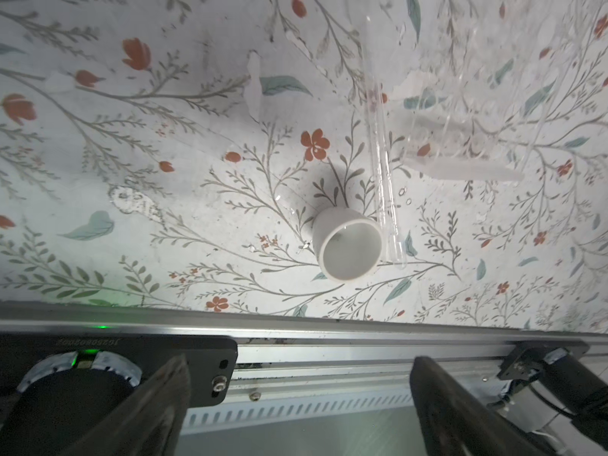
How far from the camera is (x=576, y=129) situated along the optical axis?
0.715 feet

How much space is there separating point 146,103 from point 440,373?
16.4 centimetres

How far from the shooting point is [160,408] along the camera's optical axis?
77 mm

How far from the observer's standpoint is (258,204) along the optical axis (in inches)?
6.58

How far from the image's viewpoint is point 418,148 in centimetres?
18.1

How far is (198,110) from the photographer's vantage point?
13.4cm

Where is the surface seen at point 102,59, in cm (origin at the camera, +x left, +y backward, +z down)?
(9.1, -11.5, -7.2)

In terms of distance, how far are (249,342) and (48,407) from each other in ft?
0.413

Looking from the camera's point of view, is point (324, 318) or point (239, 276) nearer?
point (239, 276)

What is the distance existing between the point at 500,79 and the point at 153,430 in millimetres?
256

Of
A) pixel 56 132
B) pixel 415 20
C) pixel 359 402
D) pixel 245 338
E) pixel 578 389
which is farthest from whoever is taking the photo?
pixel 578 389

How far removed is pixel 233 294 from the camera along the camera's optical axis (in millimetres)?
193

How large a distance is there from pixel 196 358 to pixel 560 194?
361mm

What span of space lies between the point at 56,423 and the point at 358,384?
26.2 centimetres

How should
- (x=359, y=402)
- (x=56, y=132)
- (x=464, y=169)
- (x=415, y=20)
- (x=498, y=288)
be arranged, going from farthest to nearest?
(x=359, y=402) > (x=498, y=288) > (x=464, y=169) > (x=415, y=20) > (x=56, y=132)

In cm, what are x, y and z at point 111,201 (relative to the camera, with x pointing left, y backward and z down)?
(10.7, -14.2, -1.4)

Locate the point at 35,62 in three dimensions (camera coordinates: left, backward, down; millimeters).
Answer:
(116, -109, -67)

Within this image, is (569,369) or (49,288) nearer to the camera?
(49,288)

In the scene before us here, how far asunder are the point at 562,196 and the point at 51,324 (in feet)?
1.431

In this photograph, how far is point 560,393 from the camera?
1.253ft

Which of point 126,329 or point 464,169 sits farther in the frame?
point 464,169

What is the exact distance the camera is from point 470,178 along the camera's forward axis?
0.205 meters

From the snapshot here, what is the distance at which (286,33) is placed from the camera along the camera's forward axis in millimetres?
130
